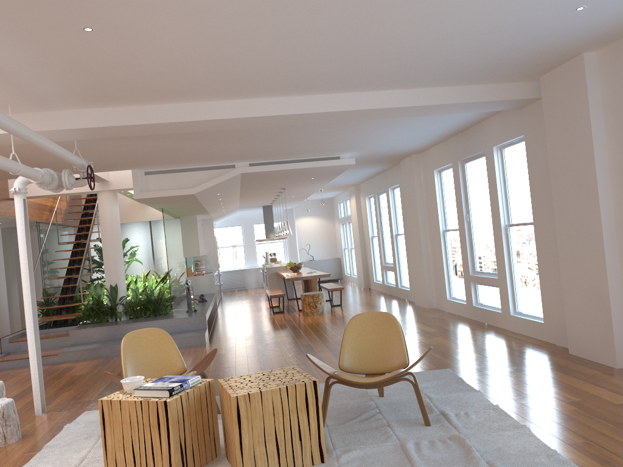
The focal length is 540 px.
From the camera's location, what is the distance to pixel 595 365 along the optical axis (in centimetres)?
489

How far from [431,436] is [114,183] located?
23.7 feet

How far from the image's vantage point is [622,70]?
14.7ft

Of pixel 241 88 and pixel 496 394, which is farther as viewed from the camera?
pixel 241 88

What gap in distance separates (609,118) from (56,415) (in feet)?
18.6

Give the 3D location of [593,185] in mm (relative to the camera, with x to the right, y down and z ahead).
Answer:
(2511, -425, 4805)

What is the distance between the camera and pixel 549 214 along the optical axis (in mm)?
5733

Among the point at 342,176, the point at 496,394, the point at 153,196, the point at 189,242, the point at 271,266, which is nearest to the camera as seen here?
the point at 496,394

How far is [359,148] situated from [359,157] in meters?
1.02

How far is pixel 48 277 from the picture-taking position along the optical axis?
10.1 metres

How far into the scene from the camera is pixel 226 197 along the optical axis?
11005 millimetres

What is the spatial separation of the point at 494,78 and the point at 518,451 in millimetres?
3576

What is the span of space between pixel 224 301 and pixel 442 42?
440 inches

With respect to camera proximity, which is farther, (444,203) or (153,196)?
(444,203)

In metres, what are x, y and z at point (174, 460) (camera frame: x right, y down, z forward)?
(-0.81, 1.35, 3.20)

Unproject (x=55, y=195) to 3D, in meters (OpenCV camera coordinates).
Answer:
(-4.32, -0.64, 9.10)

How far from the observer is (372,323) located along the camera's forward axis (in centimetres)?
448

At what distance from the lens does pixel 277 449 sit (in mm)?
3256

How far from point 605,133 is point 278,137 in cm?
359

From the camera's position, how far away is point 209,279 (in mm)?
12914

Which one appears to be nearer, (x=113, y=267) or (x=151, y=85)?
(x=151, y=85)

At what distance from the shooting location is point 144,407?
3276mm

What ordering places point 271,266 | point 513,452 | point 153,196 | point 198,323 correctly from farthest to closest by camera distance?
point 271,266
point 198,323
point 153,196
point 513,452
